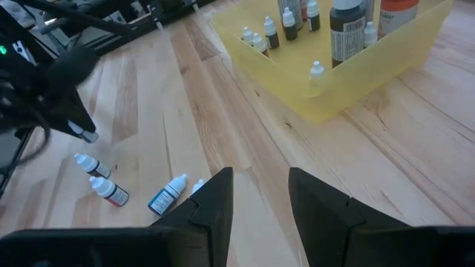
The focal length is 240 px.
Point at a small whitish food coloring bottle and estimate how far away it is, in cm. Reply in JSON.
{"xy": [94, 167], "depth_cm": 29.4}
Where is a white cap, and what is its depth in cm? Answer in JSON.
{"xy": [287, 15], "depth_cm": 36.3}
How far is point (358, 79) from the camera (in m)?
0.240
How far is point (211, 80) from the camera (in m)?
0.391
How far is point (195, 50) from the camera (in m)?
0.483
